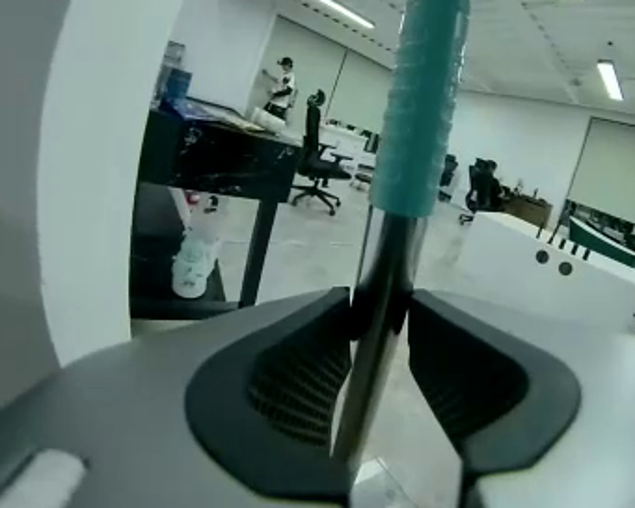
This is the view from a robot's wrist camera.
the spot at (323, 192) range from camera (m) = 2.9
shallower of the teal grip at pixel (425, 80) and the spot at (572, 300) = teal grip at pixel (425, 80)
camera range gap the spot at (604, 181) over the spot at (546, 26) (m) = 1.4
